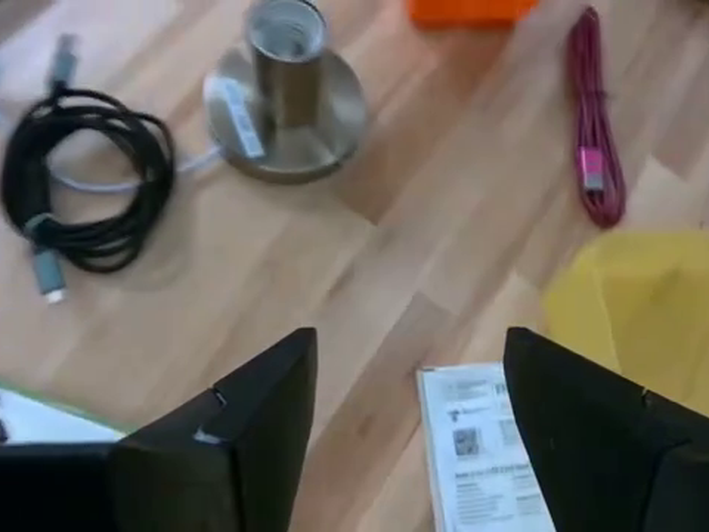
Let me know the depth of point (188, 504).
Looks like 5 centimetres.

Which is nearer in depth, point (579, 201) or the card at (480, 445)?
It's the card at (480, 445).

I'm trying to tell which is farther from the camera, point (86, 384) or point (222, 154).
The more distant is point (222, 154).

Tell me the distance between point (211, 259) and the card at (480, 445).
Somewhere around 19 centimetres.

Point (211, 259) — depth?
It's about 28 centimetres away.

